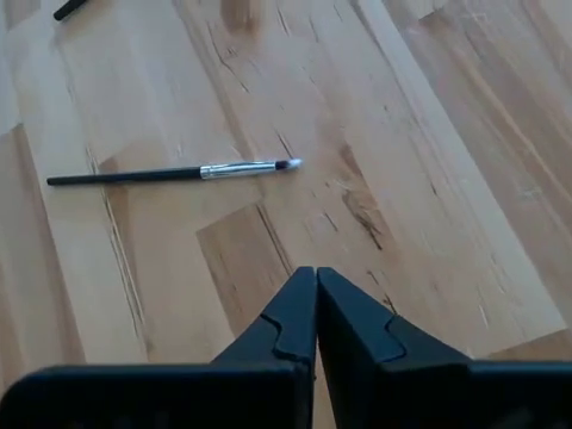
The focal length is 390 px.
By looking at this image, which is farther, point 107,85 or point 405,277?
point 107,85

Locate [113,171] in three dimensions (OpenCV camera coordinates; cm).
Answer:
(-9.7, -2.5, 21.6)

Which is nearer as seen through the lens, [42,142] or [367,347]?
[367,347]

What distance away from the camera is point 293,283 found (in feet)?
0.305

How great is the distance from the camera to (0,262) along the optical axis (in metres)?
0.233

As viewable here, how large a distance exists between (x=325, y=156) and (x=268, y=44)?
6.8 cm

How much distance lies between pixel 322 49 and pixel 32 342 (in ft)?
0.738

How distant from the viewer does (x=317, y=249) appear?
0.176 metres

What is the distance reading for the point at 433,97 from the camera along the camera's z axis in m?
0.171

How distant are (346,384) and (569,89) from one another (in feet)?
0.504

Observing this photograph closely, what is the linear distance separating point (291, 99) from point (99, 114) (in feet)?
0.386

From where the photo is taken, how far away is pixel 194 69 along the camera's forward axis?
210 millimetres

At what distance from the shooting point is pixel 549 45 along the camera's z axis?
0.524 feet

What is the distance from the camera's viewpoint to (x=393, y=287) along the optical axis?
0.164 metres

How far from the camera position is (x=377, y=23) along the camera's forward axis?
0.183 metres

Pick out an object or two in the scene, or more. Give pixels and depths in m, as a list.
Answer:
- thin dark brush (175, 175): 0.201 m

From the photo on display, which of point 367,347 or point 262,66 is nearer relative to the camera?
point 367,347

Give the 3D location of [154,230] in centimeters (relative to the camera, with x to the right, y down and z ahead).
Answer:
(-6.9, 0.8, 20.3)
